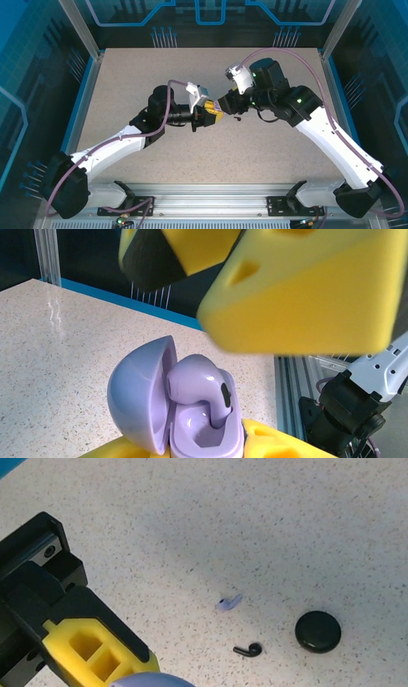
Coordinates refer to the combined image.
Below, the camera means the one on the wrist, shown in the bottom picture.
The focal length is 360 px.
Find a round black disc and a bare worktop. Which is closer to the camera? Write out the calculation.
Round black disc: pixel (318, 631), depth ≈ 39.5 cm
Bare worktop: pixel (255, 478), depth ≈ 52.7 cm
Comparison: 39.5 < 52.7
Closer to the camera: round black disc
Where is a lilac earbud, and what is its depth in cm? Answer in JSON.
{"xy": [228, 601], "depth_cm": 45.1}
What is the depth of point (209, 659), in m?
0.423
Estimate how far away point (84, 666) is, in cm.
12.8
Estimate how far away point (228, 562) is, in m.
0.474
